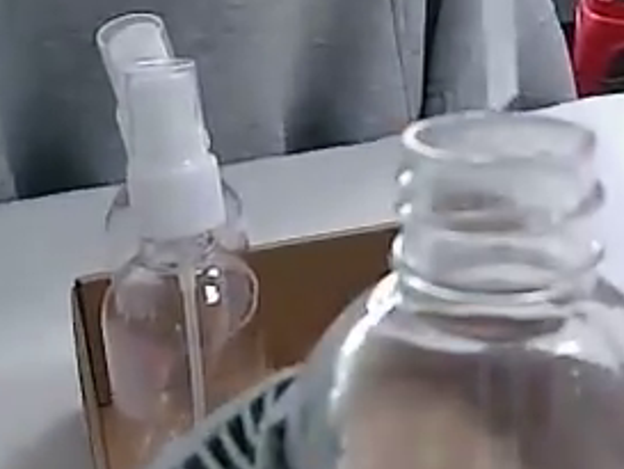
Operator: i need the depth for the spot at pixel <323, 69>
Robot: I'd estimate 547 mm.
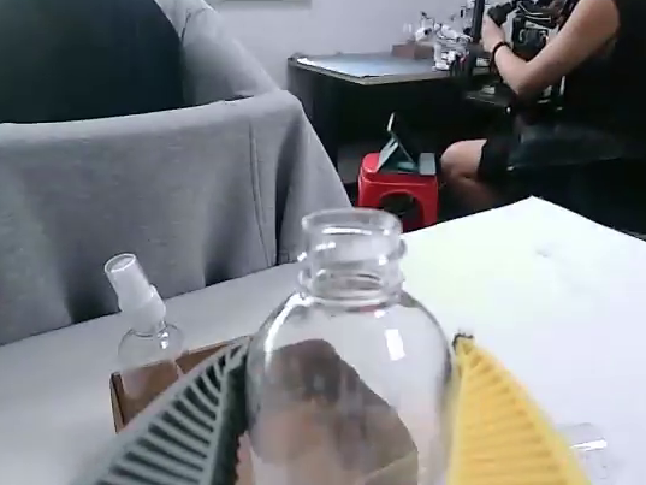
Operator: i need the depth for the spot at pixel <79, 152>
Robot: I'd estimate 428 mm.
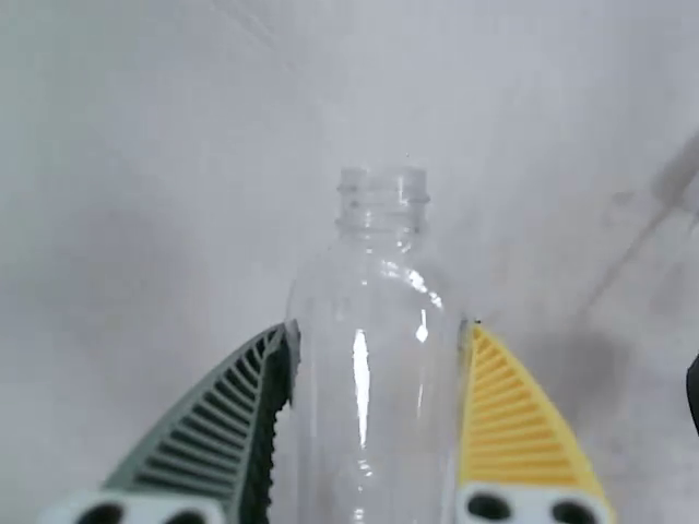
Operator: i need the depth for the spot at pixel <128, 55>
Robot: I'd estimate 231 mm.
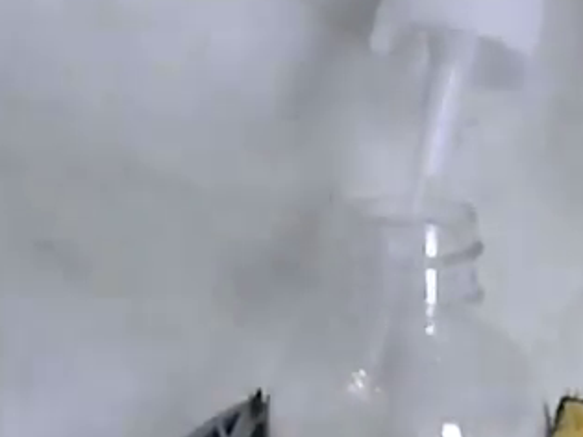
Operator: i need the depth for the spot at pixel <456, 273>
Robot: I'd estimate 143 mm.
